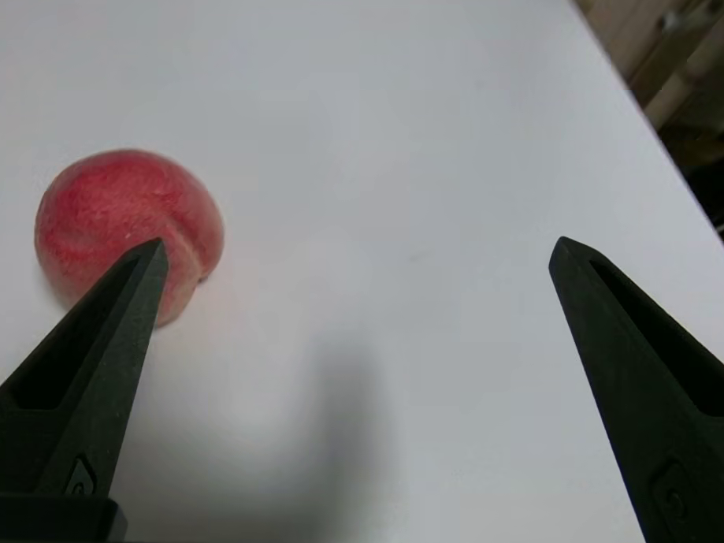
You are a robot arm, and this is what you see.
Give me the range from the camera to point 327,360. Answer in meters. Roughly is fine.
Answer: 0.24 m.
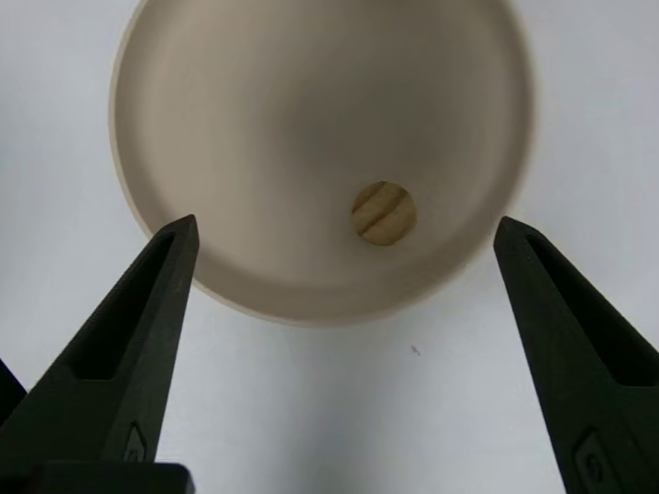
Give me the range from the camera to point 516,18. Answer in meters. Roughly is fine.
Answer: 0.25 m.
